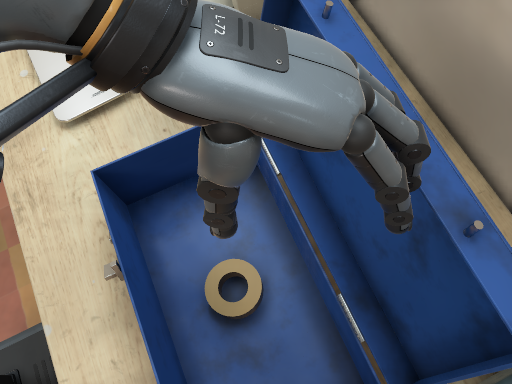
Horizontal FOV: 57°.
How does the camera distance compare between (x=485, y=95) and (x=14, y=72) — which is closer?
(x=485, y=95)

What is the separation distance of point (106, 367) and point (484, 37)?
0.594 m

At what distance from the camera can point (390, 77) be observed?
356 mm

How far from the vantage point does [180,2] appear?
18.2 cm

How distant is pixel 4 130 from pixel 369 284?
40.5cm

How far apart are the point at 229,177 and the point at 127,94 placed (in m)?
0.582

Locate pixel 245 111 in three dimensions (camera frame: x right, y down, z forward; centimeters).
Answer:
(-0.4, -3.4, 19.9)

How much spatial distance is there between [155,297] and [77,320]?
113mm

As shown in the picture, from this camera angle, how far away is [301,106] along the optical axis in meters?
0.202

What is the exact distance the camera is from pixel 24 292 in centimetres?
157.2

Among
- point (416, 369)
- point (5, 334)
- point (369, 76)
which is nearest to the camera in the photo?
point (369, 76)

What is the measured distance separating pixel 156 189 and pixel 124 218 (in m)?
0.067

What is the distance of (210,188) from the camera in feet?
0.808

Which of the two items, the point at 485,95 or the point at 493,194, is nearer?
the point at 485,95

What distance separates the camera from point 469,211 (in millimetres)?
308

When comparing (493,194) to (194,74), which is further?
(493,194)

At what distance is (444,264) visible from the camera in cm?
36.3

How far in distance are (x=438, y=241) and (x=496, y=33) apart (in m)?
0.274

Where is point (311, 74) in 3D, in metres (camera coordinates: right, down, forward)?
(0.025, -0.052, 0.209)

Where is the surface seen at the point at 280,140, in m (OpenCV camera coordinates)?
(0.011, -0.023, 0.211)

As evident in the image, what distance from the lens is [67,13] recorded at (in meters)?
0.167

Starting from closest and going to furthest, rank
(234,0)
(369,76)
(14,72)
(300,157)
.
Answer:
1. (369,76)
2. (300,157)
3. (234,0)
4. (14,72)

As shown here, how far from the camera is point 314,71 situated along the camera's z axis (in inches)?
8.30
